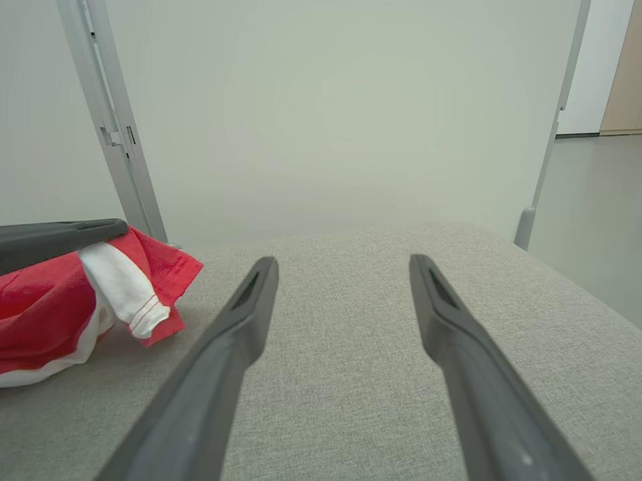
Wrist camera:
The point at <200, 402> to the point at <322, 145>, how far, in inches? 28.0 in or so.
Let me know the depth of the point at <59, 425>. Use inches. I'd say 9.0 in.
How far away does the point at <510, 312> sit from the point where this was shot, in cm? 32.2 cm from the camera.
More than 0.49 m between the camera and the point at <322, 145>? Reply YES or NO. YES
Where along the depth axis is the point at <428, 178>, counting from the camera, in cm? About 80.2 cm from the camera.
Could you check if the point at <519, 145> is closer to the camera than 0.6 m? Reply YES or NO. NO
